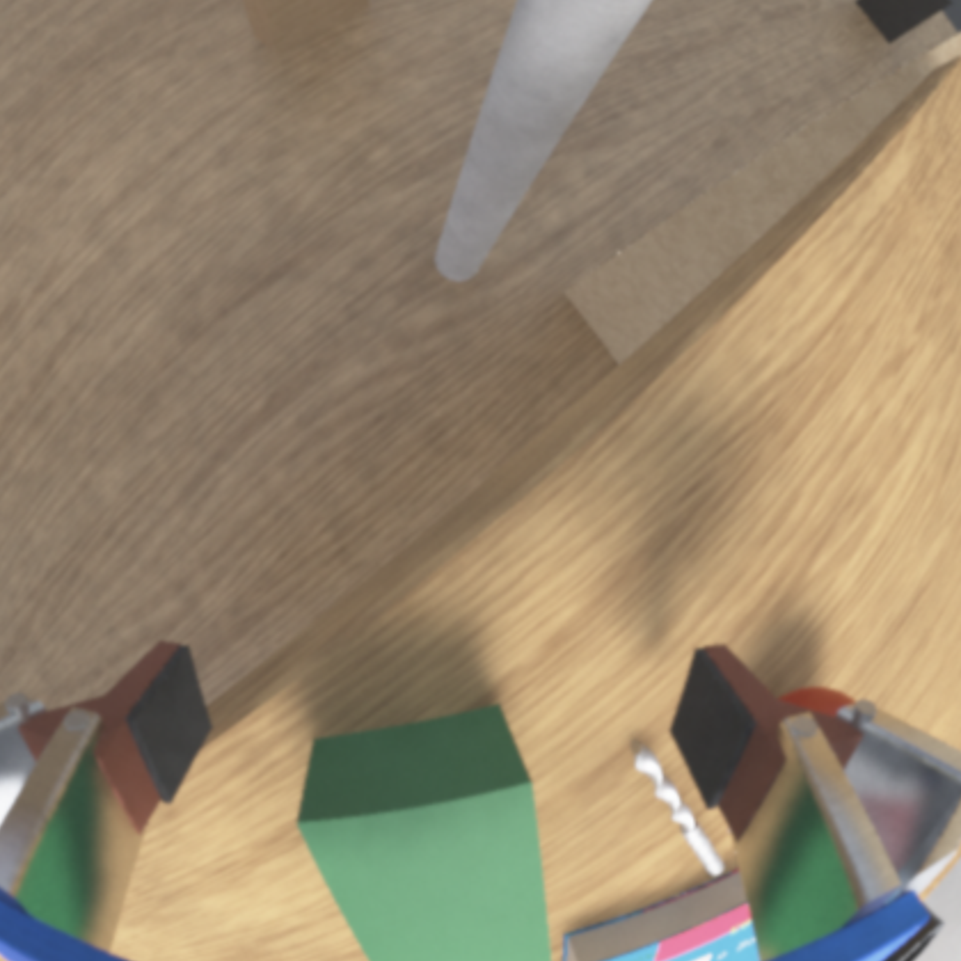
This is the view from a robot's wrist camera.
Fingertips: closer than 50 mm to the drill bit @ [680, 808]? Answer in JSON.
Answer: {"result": false}
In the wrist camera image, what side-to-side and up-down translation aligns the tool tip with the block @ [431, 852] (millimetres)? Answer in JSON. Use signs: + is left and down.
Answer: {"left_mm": 1, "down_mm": 22}
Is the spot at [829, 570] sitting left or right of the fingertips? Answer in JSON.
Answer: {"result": "right"}
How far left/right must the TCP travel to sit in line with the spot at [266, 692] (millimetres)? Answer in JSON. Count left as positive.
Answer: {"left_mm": 39}
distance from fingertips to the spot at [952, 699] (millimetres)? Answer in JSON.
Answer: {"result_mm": 256}
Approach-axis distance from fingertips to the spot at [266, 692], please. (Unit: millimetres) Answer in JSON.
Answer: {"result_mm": 9}
